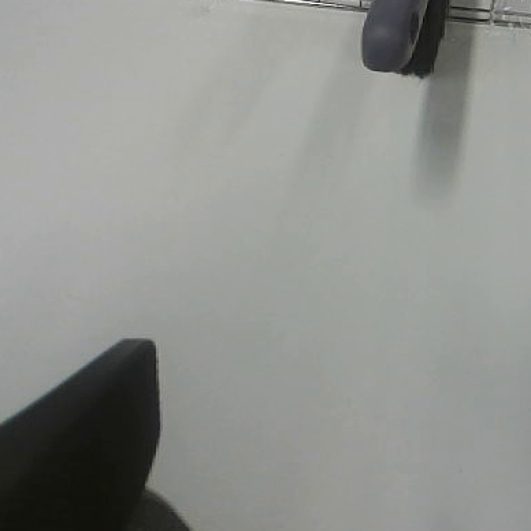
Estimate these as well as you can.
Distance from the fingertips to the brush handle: 28 cm.
